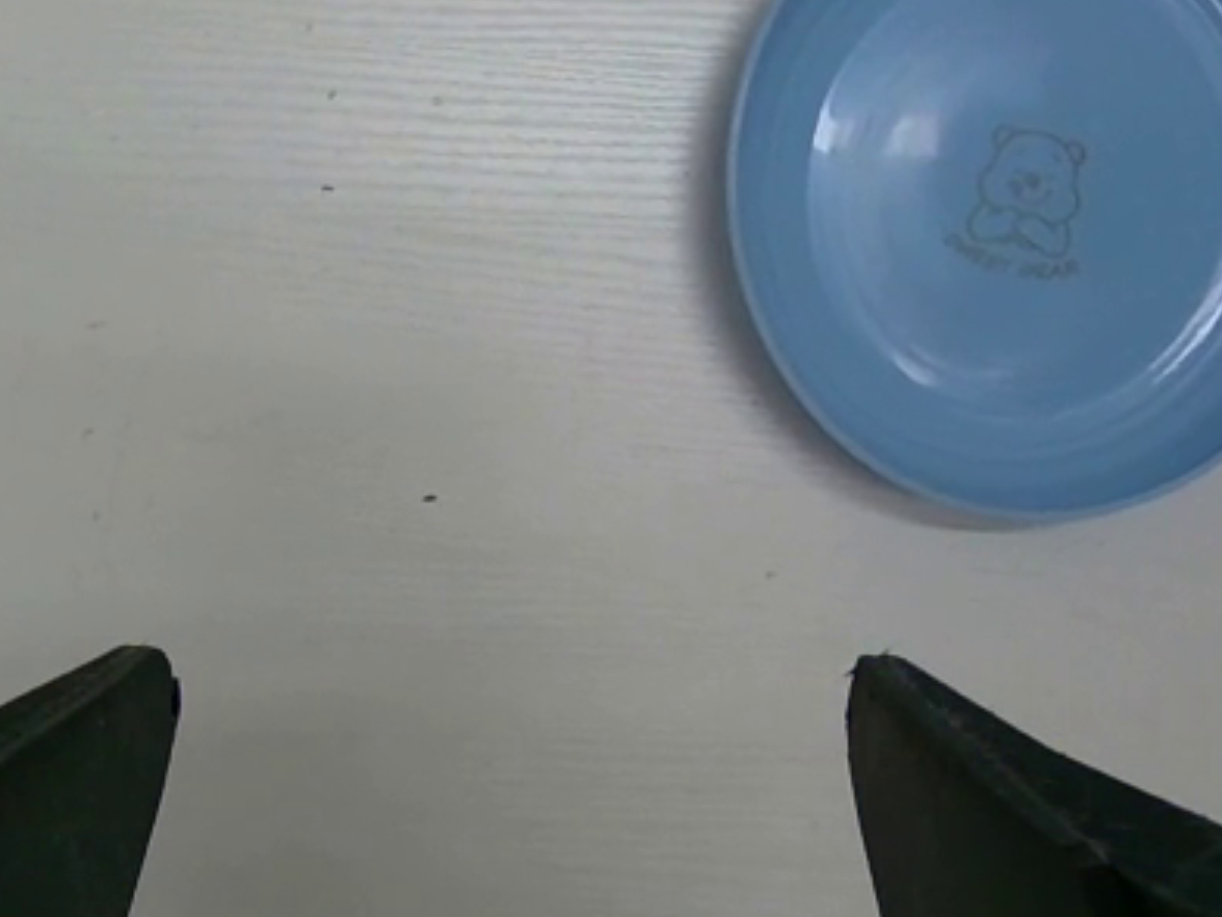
**Question:** I'd like to know the distance between the little bear at 1030,198 and the blue plate at 1058,145.
A) 1.8 cm
B) 2.9 cm
**Answer:** A)

**Question:** Not the length, the width: how wide is the little bear?
A) 3.3 cm
B) 19.5 cm
C) 5.9 cm
D) 10.8 cm
**Answer:** A)

**Question:** Distance of the blue plate from the lens?
A) 37.3 cm
B) 24.6 cm
**Answer:** A)

